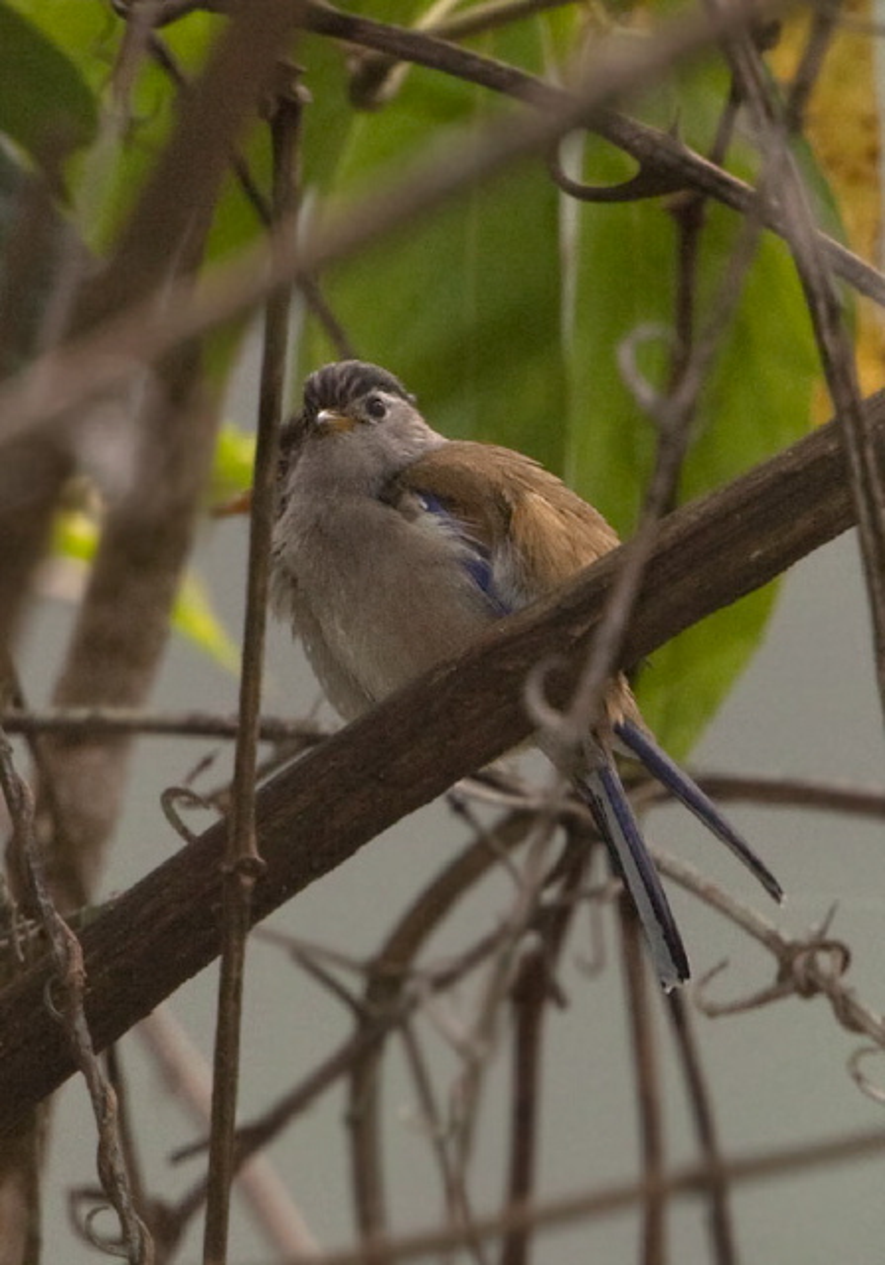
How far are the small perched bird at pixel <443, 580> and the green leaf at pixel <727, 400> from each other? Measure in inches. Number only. 2.8
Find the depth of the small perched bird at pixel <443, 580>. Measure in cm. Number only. 62.3
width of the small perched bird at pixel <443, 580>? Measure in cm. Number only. 6.7
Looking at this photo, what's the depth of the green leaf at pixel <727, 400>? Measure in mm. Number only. 608
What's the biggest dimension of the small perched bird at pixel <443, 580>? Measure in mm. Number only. 150
